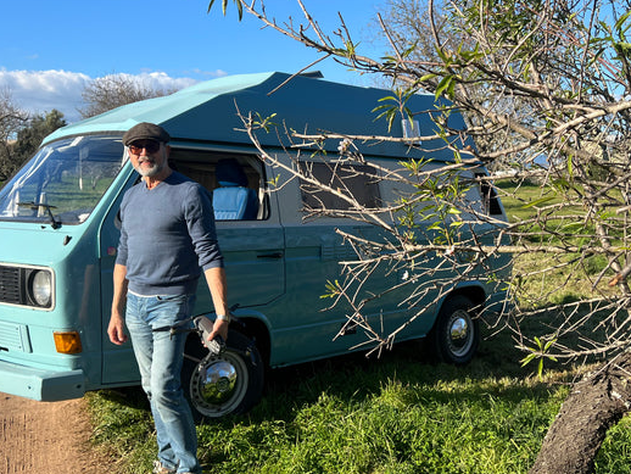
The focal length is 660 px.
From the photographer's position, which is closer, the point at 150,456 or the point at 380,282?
the point at 150,456

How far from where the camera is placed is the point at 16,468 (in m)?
4.74

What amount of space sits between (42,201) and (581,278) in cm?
397

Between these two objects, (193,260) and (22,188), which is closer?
(193,260)

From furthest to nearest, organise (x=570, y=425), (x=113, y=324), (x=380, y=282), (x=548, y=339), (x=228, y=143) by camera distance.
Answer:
(x=380, y=282)
(x=228, y=143)
(x=113, y=324)
(x=570, y=425)
(x=548, y=339)

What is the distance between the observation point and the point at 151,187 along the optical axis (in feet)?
13.5

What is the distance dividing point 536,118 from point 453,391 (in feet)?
12.6

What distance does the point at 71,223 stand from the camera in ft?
15.5

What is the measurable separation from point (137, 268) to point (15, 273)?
3.72ft

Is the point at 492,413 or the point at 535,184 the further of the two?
the point at 492,413

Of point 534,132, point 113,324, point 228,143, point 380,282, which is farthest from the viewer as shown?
point 380,282

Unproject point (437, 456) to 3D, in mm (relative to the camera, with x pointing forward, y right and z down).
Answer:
(4332, 802, 1429)

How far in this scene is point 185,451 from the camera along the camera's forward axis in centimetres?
404

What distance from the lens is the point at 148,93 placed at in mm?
41036

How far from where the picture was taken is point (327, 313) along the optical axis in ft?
19.2

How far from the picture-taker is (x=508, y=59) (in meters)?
2.19

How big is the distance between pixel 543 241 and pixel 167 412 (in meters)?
2.41

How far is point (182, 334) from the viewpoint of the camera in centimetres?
402

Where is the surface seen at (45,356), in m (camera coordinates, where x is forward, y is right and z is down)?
(4.60, -1.76, 0.78)

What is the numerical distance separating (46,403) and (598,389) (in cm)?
461

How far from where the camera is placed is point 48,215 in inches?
194

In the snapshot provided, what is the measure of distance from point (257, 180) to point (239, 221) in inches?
17.1

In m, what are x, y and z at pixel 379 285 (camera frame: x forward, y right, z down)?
(6.26, 0.61, 0.46)
